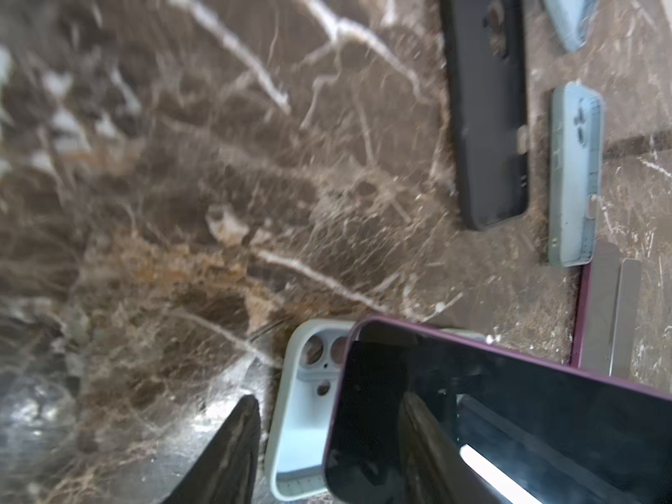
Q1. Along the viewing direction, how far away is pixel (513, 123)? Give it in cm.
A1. It's 21.3 centimetres away.

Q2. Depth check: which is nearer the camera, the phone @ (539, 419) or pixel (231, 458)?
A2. Pixel (231, 458).

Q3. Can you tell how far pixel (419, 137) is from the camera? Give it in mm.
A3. 168 millimetres or so.

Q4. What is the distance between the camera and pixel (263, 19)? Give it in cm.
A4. Depth: 11.7 centimetres.

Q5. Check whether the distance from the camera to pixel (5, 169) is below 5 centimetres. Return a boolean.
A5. false

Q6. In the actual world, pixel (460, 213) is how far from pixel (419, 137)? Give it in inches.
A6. 2.2 inches

